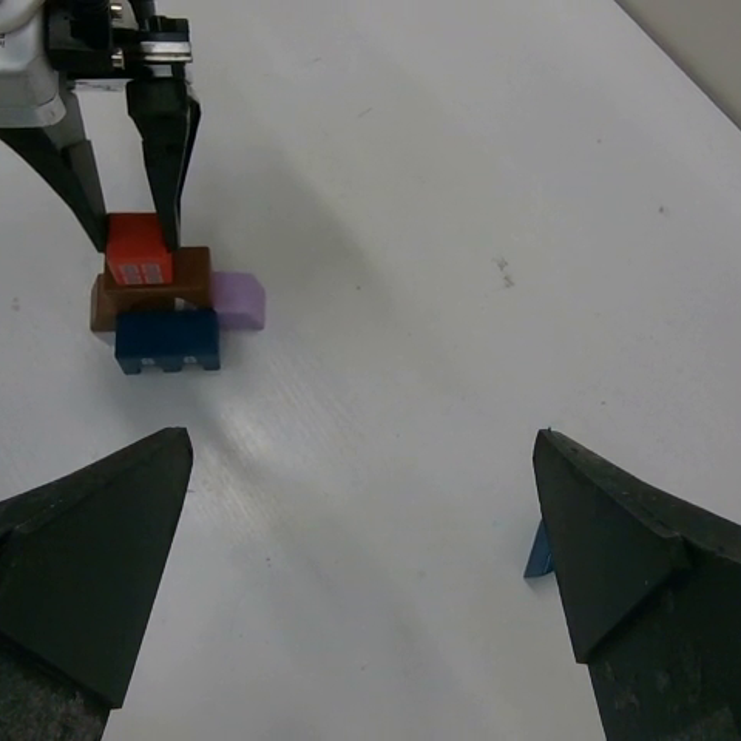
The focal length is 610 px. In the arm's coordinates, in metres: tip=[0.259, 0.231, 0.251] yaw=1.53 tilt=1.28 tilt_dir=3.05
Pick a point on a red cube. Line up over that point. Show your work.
Red cube: pixel (138, 247)
Where the gripper would land: (302, 549)
Gap right in the image ≈ -0.101 m
Gap up in the image ≈ 0.142 m
Image right, in the arm's axes = (cos(yaw), sin(yaw)) = (cos(1.53), sin(1.53)) = (0.041, 0.999)
Image up, in the arm's axes = (-sin(yaw), cos(yaw)) = (-0.999, 0.041)
Move = gap right × image right + gap up × image up = -0.101 × (0.041, 0.999) + 0.142 × (-0.999, 0.041) = (-0.146, -0.095) m
New position = tip + move = (0.259, 0.231) + (-0.146, -0.095) = (0.113, 0.136) m
Length of the move = √((-0.146)² + (-0.095)²) = 0.174 m
Lined up before moving (within 0.02 m)? 0.174 ≥ 0.02, so no
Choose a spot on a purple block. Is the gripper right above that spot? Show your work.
Purple block: pixel (241, 300)
Where the gripper would land: (302, 549)
Gap right in the image ≈ -0.049 m
Gap up in the image ≈ 0.148 m
Image right, in the arm's axes = (cos(yaw), sin(yaw)) = (cos(1.53), sin(1.53)) = (0.041, 0.999)
Image up, in the arm's axes = (-sin(yaw), cos(yaw)) = (-0.999, 0.041)
Move = gap right × image right + gap up × image up = -0.049 × (0.041, 0.999) + 0.148 × (-0.999, 0.041) = (-0.150, -0.043) m
New position = tip + move = (0.259, 0.231) + (-0.150, -0.043) = (0.109, 0.188) m
Length of the move = √((-0.150)² + (-0.043)²) = 0.156 m
Lined up (within 0.02 m)? 0.156 ≥ 0.02, so no
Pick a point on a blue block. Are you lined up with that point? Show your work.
Blue block: pixel (169, 340)
Where the gripper would land: (302, 549)
Gap right in the image ≈ -0.089 m
Gap up in the image ≈ 0.114 m
Image right, in the arm's axes = (cos(yaw), sin(yaw)) = (cos(1.53), sin(1.53)) = (0.041, 0.999)
Image up, in the arm's axes = (-sin(yaw), cos(yaw)) = (-0.999, 0.041)
Move = gap right × image right + gap up × image up = -0.089 × (0.041, 0.999) + 0.114 × (-0.999, 0.041) = (-0.118, -0.084) m
New position = tip + move = (0.259, 0.231) + (-0.118, -0.084) = (0.141, 0.147) m
Length of the move = √((-0.118)² + (-0.084)²) = 0.145 m
Lined up (within 0.02 m)? 0.145 ≥ 0.02, so no
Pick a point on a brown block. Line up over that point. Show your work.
Brown block: pixel (193, 275)
Where the gripper would land: (302, 549)
Gap right in the image ≈ -0.076 m
Gap up in the image ≈ 0.145 m
Image right, in the arm's axes = (cos(yaw), sin(yaw)) = (cos(1.53), sin(1.53)) = (0.041, 0.999)
Image up, in the arm's axes = (-sin(yaw), cos(yaw)) = (-0.999, 0.041)
Move = gap right × image right + gap up × image up = -0.076 × (0.041, 0.999) + 0.145 × (-0.999, 0.041) = (-0.148, -0.070) m
New position = tip + move = (0.259, 0.231) + (-0.148, -0.070) = (0.111, 0.161) m
Length of the move = √((-0.148)² + (-0.070)²) = 0.164 m
Lined up before moving (within 0.02 m)? 0.164 ≥ 0.02, so no
